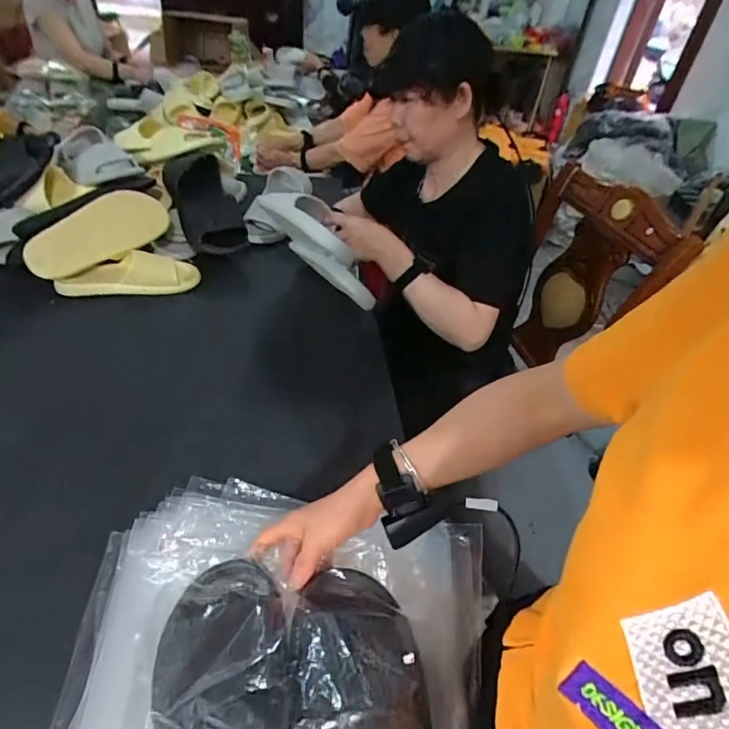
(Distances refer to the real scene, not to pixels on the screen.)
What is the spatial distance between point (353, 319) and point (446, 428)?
524mm

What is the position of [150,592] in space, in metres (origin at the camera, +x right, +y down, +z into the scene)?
(-0.195, 0.207, 0.423)

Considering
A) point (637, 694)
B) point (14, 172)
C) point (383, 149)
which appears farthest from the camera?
point (383, 149)

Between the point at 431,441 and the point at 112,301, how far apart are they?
2.486ft

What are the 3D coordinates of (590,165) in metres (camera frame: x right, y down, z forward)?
(1.215, -1.071, 2.497)

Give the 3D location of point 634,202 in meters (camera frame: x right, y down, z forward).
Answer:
(0.595, -0.357, 1.024)

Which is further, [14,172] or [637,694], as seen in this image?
[14,172]

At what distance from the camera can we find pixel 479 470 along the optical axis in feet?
1.374

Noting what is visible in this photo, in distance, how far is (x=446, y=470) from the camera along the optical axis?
16.50 inches

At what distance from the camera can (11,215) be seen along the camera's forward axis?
3.399 feet

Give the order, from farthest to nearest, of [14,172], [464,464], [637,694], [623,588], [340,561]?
1. [14,172]
2. [340,561]
3. [464,464]
4. [623,588]
5. [637,694]

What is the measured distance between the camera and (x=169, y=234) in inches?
39.65

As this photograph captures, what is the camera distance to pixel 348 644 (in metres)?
0.371

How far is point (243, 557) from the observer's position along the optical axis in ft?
1.513

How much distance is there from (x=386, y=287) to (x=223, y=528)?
0.518 metres

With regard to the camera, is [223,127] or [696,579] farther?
[223,127]

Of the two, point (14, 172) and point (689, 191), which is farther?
point (689, 191)

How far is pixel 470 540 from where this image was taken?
1.663 ft

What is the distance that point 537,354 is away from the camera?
51.70 inches

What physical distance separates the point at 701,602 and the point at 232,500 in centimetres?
45.5

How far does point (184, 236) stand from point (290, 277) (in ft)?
0.917

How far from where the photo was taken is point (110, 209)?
0.935 m

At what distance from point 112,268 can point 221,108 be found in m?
1.668
